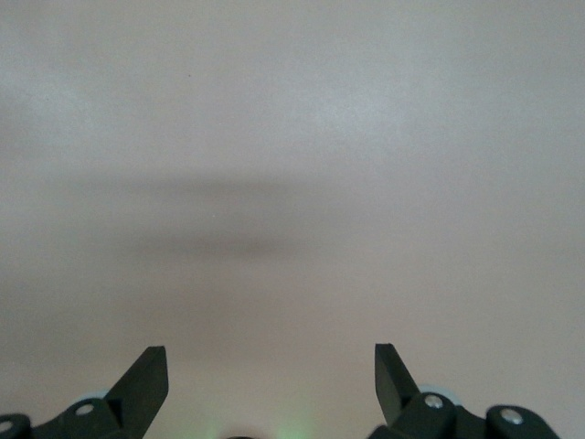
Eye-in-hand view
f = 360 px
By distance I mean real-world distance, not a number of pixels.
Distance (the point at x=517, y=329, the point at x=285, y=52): 622 millimeters
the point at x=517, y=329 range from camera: 633 millimeters
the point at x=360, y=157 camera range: 568 millimeters
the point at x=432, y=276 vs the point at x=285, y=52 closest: the point at x=285, y=52
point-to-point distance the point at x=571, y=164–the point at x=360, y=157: 340 millimeters
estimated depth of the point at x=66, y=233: 604 millimeters
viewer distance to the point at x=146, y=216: 595 millimeters
